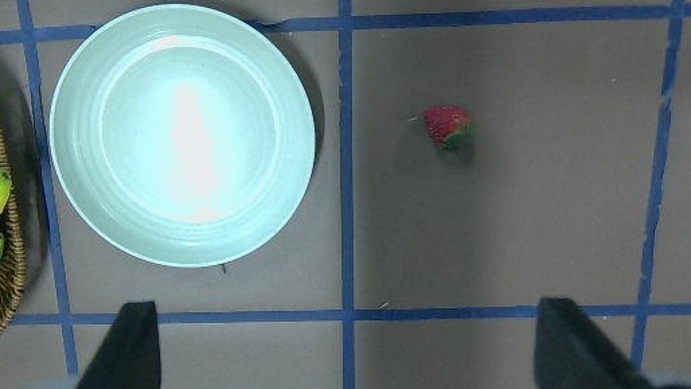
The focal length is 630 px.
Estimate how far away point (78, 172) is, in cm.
47.7
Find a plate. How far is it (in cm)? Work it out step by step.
Pixel: (180, 124)
Edges: (50, 135), (313, 135)
Size in pixels = 313 − 50 = 263 px
Real size ≈ 19.4 cm
Distance = focal length × real size ÷ size in pixels = 630 × 19.4 ÷ 263 = 46.5 cm
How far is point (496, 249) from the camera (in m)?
0.50
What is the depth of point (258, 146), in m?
0.48
